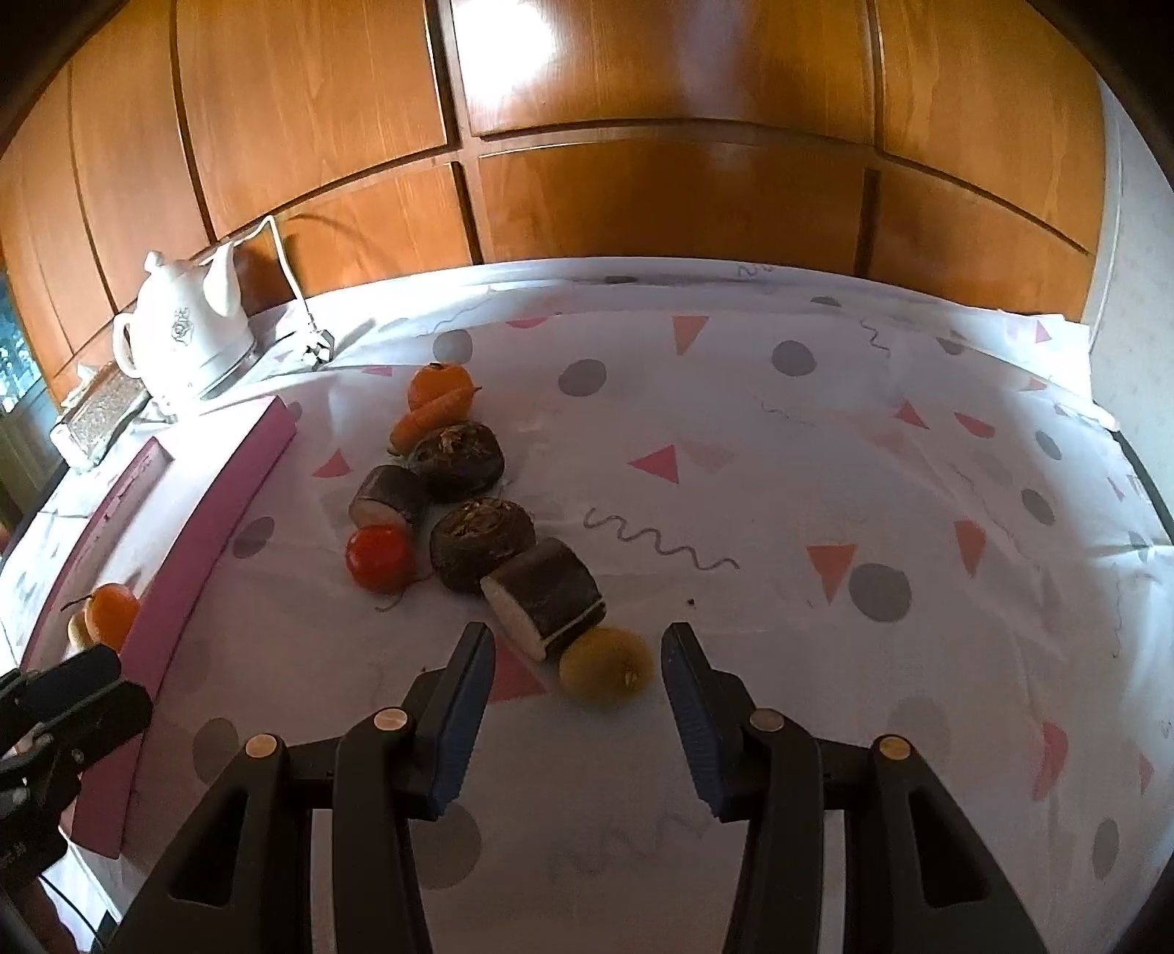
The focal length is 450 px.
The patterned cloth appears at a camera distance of 19.6cm.
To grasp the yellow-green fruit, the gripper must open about 2.9cm.
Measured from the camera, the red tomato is 16.4cm away.
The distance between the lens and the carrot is 22.2cm.
